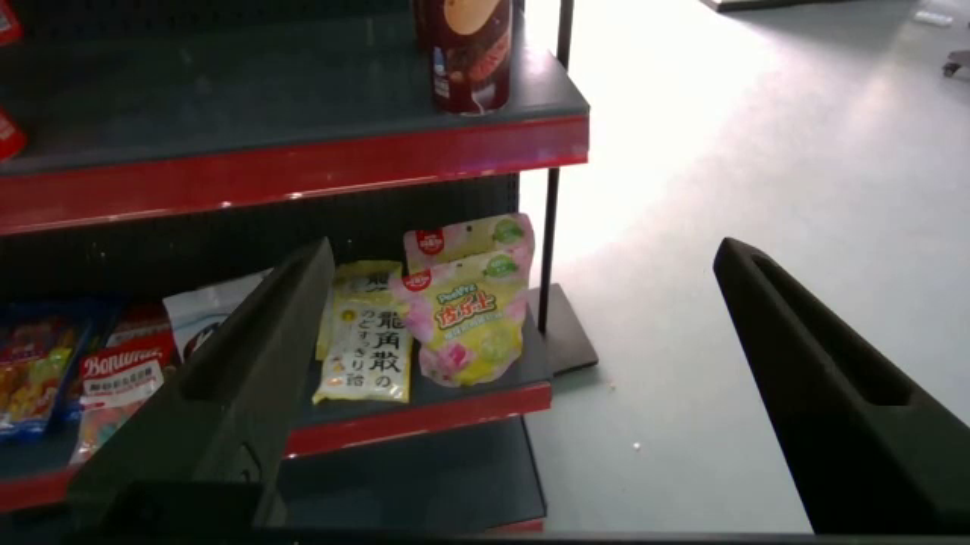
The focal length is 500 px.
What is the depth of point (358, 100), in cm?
42.4
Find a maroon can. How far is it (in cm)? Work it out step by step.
Pixel: (470, 23)
Edges: (431, 57), (510, 57)
Apparent size = 510 - 431 = 79 px
Actual size: about 6.1 cm
Distance = focal length * actual size / apparent size = 500 * 6.1 / 79 = 38.6 cm
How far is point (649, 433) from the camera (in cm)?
136.9
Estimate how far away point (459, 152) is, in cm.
40.2
